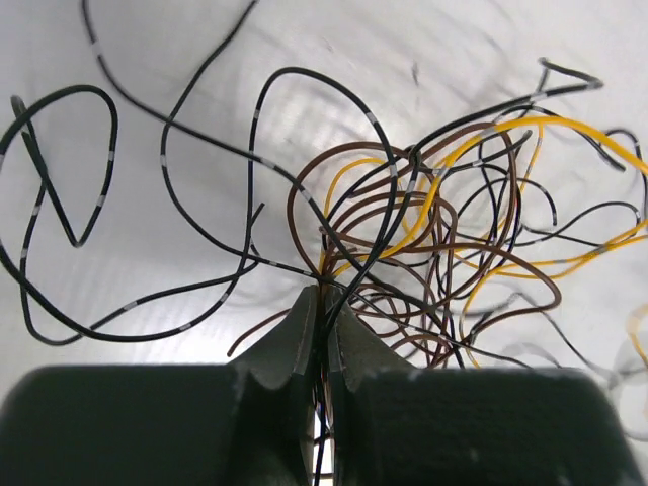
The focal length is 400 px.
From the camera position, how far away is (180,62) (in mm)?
118

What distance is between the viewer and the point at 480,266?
17.6 cm

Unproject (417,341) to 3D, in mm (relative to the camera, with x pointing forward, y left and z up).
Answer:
(191, -51, -42)

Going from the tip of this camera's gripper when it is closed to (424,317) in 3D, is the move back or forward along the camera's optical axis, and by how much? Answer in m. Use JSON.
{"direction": "forward", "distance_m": 0.031}

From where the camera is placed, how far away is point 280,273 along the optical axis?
0.163 metres

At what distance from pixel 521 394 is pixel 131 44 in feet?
0.427

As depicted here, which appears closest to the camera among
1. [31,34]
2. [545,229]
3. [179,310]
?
[31,34]

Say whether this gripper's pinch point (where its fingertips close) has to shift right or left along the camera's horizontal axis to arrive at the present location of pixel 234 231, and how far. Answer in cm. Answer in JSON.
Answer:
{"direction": "left", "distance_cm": 2.8}

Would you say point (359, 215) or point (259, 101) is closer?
point (259, 101)

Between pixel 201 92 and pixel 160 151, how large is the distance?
2.4cm

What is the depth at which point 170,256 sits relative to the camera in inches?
5.83

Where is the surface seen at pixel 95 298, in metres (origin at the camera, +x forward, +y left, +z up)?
(0.149, 0.082, -0.016)

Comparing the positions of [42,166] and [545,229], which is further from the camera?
[545,229]

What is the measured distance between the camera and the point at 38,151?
4.80 inches

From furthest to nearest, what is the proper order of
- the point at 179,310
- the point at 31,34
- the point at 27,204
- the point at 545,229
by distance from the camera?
the point at 545,229
the point at 179,310
the point at 27,204
the point at 31,34

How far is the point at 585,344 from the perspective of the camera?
0.816ft

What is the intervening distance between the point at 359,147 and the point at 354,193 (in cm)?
1.7

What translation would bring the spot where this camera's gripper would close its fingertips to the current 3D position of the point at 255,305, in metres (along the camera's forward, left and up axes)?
(0.018, 0.022, -0.004)

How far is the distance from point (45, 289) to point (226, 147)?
84 millimetres

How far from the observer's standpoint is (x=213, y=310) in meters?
0.164

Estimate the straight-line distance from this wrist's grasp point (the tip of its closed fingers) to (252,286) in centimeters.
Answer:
2.7

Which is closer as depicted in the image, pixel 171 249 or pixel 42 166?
pixel 42 166

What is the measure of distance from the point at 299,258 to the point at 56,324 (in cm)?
9.5

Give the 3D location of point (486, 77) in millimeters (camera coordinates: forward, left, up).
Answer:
(143, -65, 67)

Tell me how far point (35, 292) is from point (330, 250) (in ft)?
0.351

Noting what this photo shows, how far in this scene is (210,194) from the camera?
140mm

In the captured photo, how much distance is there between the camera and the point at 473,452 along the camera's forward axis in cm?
2.7
